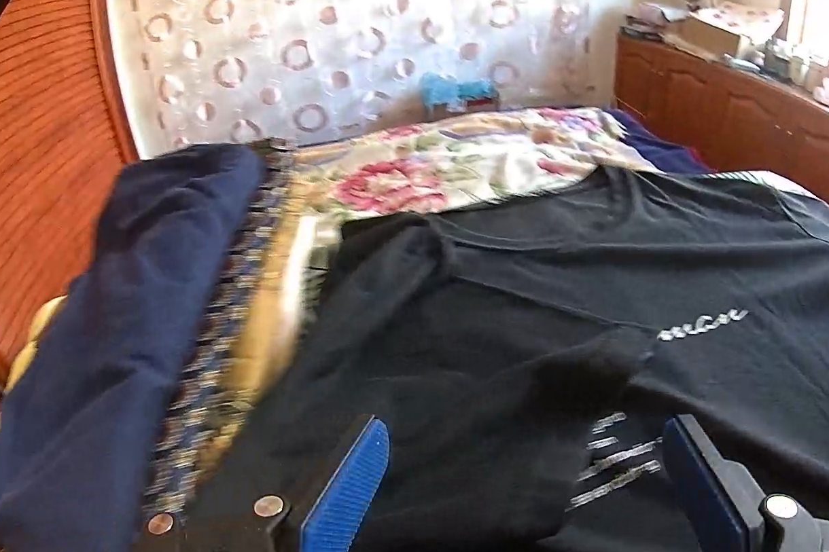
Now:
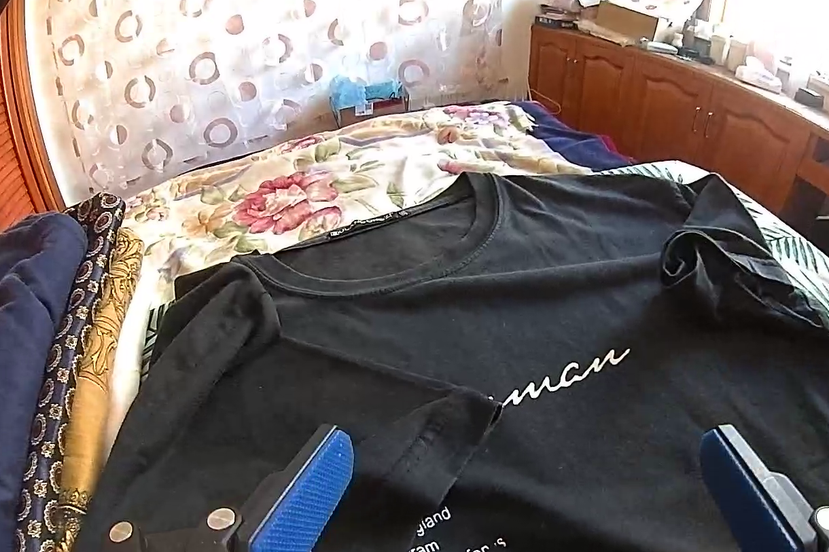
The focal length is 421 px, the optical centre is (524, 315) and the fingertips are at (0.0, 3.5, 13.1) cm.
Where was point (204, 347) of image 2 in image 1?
[390, 275]
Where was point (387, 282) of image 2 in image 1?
[550, 243]
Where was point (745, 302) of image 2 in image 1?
out of view
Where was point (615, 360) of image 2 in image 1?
[737, 317]
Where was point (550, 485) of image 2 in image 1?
[699, 398]
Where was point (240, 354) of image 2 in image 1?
[423, 285]
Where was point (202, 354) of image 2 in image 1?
[389, 280]
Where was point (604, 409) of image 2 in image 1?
[732, 350]
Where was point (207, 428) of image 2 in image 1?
[393, 342]
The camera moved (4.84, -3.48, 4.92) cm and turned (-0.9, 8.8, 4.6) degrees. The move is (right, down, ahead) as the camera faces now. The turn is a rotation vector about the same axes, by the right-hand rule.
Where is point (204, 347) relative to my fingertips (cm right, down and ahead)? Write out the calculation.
Same point in image 1: (390, 275)
Lens distortion: too large to triangulate
Depth by eye ≈ 16.5 cm
Right of the camera ≈ -16.1 cm
Down from the camera ≈ 1.6 cm
From the fingertips = (right, down, depth) - fingertips = (-16.1, 1.6, 16.5) - (0.0, 3.5, 13.1) = (-16.1, -1.9, 3.4) cm
If I closed now, would that point be between the fingertips? no
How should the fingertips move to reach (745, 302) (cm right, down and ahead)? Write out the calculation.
Same point in image 1: out of view, so can't triangulate
Depth by eye ≈ 23.2 cm
Right of the camera ≈ 13.6 cm
Down from the camera ≈ -0.8 cm
From the fingertips = (right, down, depth) - fingertips = (13.6, -0.8, 23.2) - (0.0, 3.5, 13.1) = (13.6, -4.3, 10.1) cm
If I closed now, would that point be between the fingertips? no
